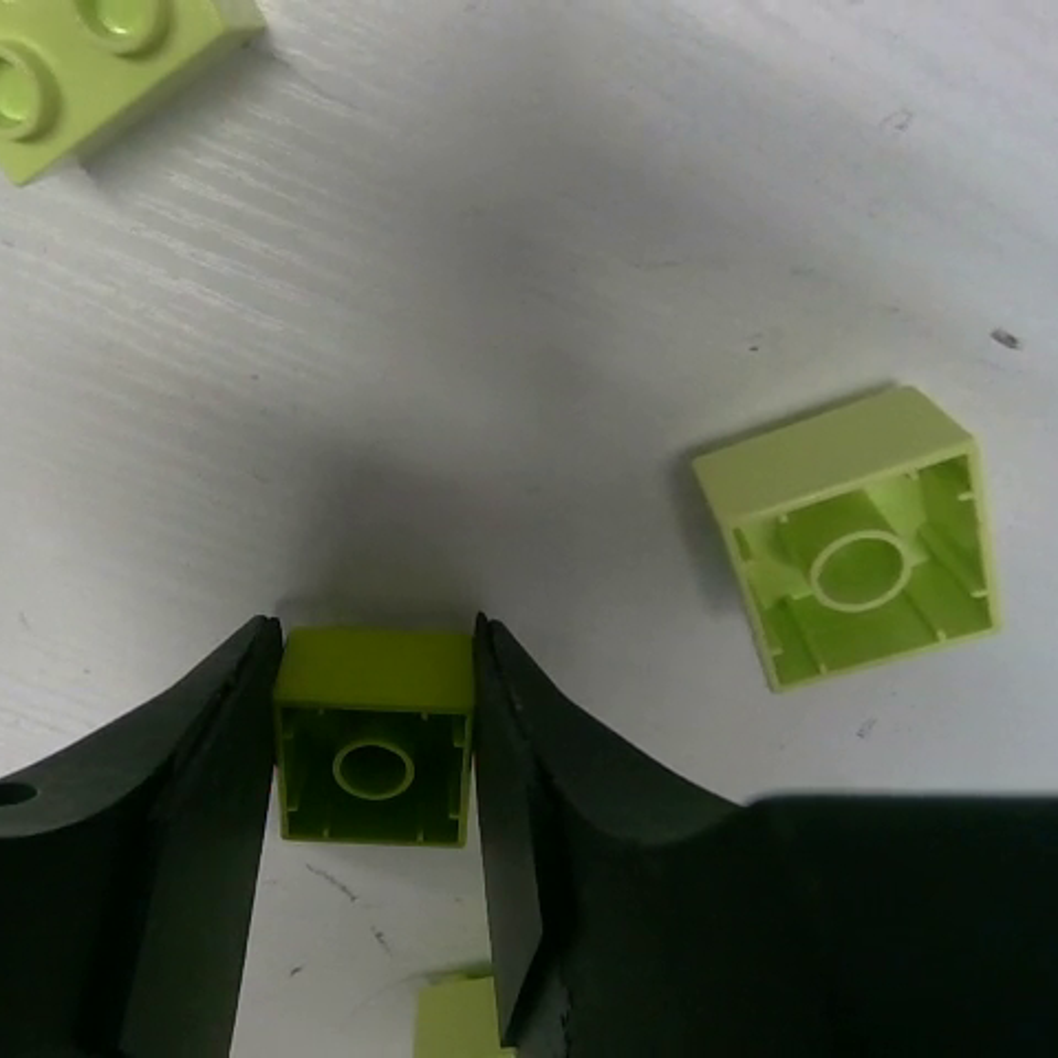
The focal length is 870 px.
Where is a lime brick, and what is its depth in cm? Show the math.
Position in the image: (851, 516)
Opposite edges: (821, 416), (903, 653)
Size in pixels = √((903 − 821)² + (653 − 416)²) = 251 px
Physical size ≈ 3.5 cm
Distance from the camera = focal length × physical size / size in pixels = 870 × 3.5 / 251 = 12.1 cm
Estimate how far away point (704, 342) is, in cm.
12.2
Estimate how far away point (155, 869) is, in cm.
7.2
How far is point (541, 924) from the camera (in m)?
0.071
